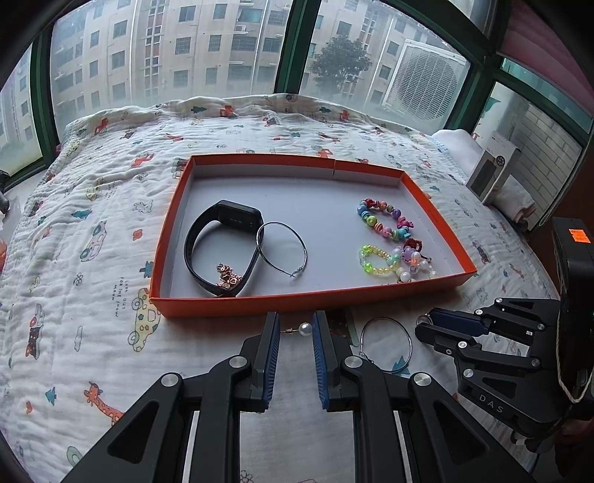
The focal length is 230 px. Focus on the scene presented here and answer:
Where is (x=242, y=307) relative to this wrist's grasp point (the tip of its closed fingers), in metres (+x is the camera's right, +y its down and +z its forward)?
(-0.036, -0.003, 0.013)

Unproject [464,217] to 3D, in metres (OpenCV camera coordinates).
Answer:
(0.304, -0.075, 0.331)

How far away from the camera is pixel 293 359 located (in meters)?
0.146

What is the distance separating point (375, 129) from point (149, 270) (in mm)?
556

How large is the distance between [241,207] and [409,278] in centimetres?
16.5

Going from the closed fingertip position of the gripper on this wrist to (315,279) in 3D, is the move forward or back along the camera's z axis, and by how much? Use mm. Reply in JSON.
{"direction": "forward", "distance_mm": 59}

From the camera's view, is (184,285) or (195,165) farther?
(195,165)

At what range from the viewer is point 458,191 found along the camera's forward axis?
40.4cm

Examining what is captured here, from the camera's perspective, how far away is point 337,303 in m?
0.167

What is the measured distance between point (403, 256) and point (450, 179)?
15.23 inches

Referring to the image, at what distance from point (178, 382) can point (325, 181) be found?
27.9 centimetres

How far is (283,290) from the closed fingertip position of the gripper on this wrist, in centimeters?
4.9

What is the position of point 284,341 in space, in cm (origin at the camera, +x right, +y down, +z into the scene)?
(-0.9, 5.8, 15.3)

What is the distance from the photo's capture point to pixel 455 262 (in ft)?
0.732

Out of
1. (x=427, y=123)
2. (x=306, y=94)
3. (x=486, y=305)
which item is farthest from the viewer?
(x=427, y=123)

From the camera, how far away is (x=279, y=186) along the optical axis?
0.262m

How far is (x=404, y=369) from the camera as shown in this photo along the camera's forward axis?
0.151m

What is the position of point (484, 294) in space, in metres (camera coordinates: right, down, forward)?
(0.244, 0.046, 0.221)

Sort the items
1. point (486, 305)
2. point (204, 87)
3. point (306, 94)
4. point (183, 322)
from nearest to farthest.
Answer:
point (183, 322), point (486, 305), point (204, 87), point (306, 94)

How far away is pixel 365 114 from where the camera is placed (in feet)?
1.657

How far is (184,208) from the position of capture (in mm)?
210

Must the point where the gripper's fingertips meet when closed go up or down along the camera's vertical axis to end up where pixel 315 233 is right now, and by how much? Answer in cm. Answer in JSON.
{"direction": "up", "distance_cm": 5.9}

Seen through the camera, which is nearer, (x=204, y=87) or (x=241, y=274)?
(x=241, y=274)

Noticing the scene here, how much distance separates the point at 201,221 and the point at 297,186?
0.130 meters

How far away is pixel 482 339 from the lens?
178mm

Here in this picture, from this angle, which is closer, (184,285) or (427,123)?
(184,285)

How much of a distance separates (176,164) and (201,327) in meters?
0.227
